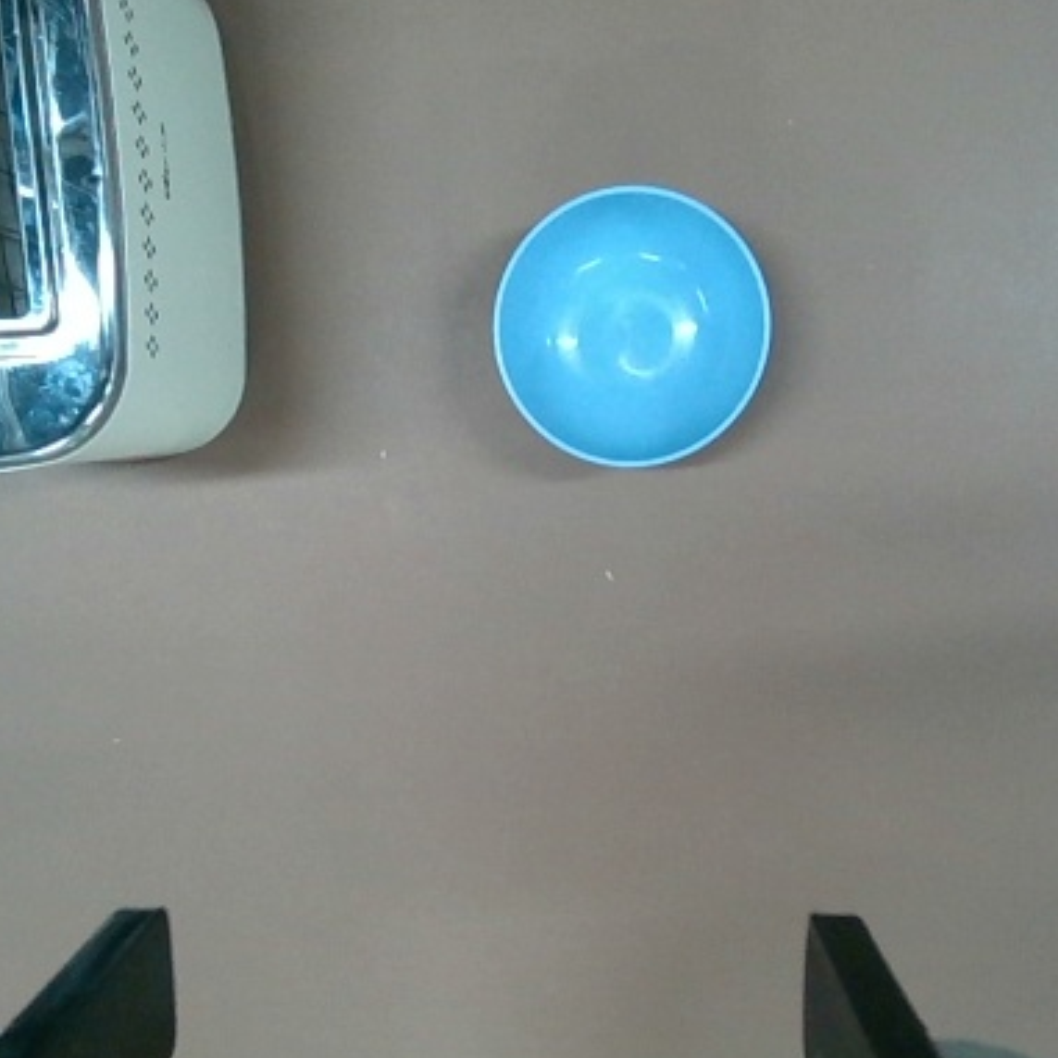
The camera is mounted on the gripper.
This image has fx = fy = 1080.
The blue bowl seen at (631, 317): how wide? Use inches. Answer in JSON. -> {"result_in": 5}
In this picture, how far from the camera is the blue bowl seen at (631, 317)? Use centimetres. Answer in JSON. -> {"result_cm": 56}
